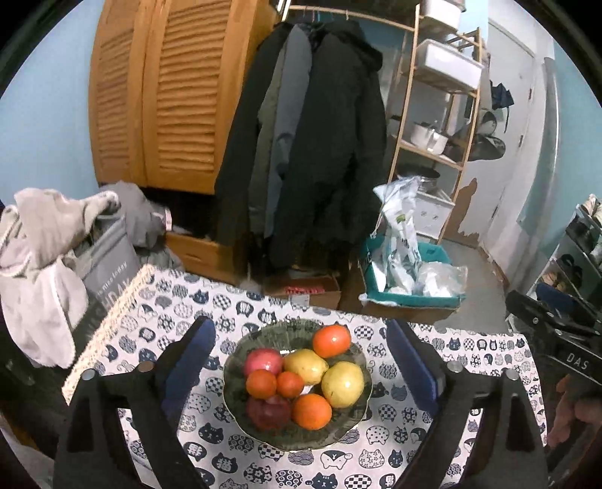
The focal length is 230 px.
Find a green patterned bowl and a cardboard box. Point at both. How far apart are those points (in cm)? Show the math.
Green patterned bowl: pixel (287, 337), depth ≈ 44.0 cm
Cardboard box: pixel (274, 287), depth ≈ 89.7 cm
Difference across the image ≈ 7.9 cm
Depth difference = 89.7 - 44.0 = 45.7 cm
Distance = √(difference across the image² + depth difference²) = √(7.9² + 45.7²) = 46.4 cm
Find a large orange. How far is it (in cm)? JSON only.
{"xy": [312, 411], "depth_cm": 28.4}
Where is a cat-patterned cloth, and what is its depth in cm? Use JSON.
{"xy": [164, 308], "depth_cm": 42.6}
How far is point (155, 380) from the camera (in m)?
0.062
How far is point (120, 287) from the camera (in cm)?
45.1
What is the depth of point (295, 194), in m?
0.552
